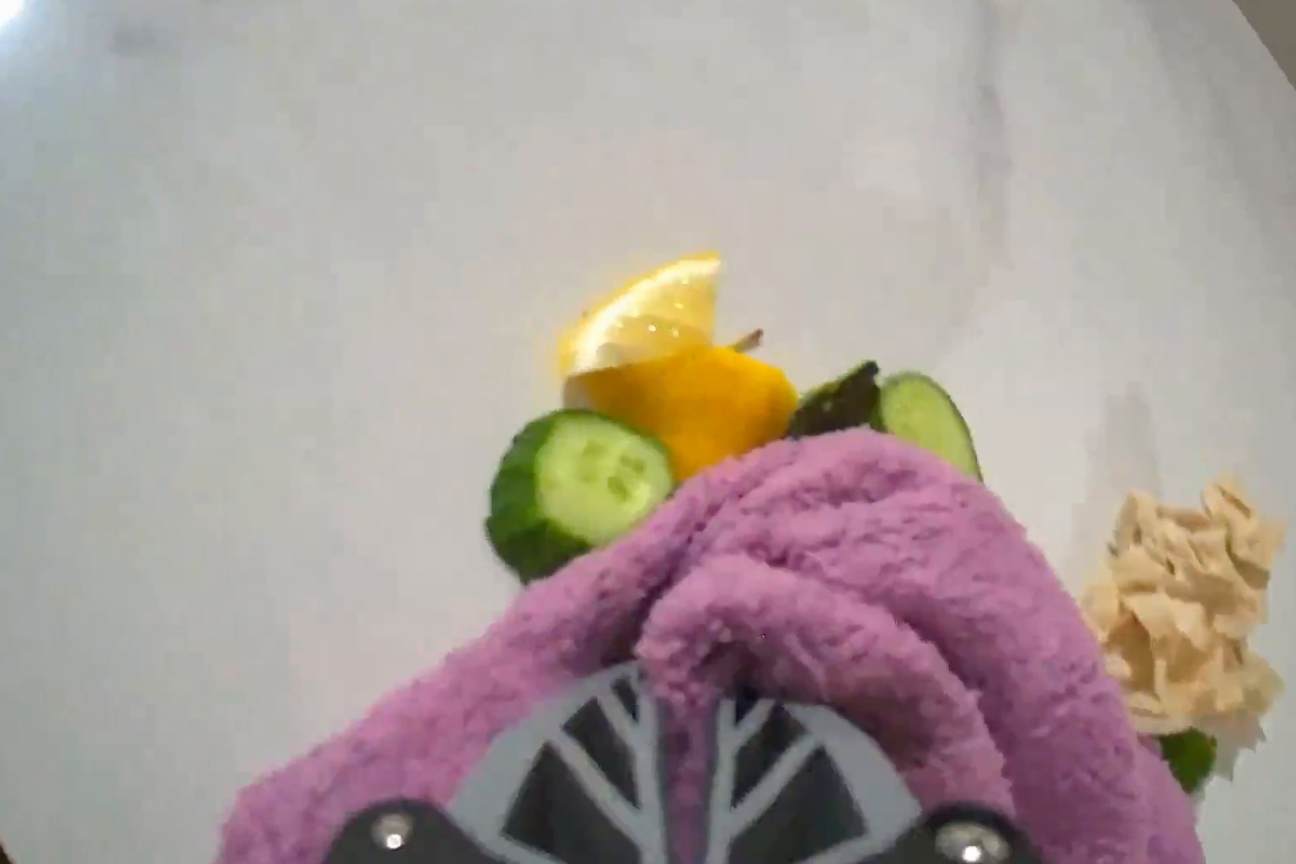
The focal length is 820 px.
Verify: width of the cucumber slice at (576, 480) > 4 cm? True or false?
False.
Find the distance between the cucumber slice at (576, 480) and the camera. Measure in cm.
11.4 cm or so.
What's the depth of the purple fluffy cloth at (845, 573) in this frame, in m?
0.104 m or so.
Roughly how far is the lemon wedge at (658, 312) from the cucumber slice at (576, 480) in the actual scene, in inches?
Just about 1.1 in.
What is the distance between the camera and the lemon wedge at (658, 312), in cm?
It's about 12.2 cm away.
